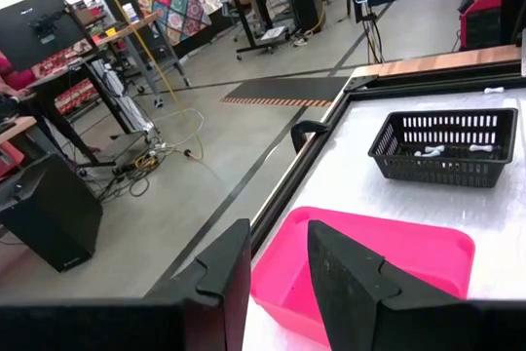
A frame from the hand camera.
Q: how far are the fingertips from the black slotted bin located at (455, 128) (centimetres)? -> 44.3 centimeters
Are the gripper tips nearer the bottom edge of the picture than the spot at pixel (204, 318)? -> no
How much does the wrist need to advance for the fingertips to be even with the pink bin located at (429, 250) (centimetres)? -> 16.8 centimeters
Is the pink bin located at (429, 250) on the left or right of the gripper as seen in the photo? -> right
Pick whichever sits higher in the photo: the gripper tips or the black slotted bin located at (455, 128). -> the black slotted bin located at (455, 128)
